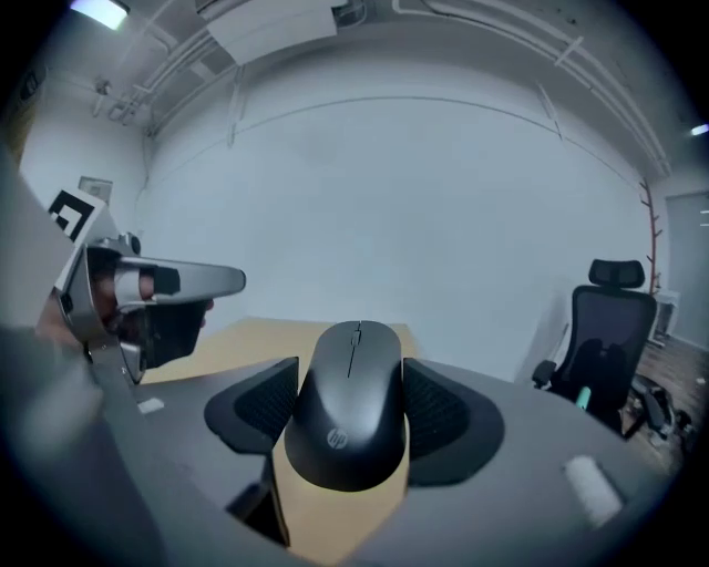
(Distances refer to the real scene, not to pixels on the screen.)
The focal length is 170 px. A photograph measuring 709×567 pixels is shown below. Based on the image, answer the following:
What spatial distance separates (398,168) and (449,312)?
0.784 metres

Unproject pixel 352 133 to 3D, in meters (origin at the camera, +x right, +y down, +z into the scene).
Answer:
(-0.006, -0.816, 0.749)

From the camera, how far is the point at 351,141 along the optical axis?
0.756 meters

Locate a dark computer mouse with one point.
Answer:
(353,405)

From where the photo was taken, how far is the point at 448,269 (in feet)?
2.518

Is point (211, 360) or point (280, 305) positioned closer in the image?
point (211, 360)

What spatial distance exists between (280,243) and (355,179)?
517 mm

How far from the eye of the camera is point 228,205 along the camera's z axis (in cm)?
88.7

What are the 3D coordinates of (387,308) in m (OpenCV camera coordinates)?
(0.168, 0.140, 0.828)

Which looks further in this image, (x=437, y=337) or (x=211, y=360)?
(x=437, y=337)

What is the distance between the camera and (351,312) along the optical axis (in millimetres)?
853

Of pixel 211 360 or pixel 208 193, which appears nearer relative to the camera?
pixel 211 360

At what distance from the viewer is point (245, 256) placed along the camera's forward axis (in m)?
0.901

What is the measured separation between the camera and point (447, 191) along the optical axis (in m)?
0.723

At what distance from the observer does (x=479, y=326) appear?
0.774 meters

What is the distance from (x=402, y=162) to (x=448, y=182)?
25.4cm

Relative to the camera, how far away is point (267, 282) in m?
0.896

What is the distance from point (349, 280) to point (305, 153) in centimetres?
76.7
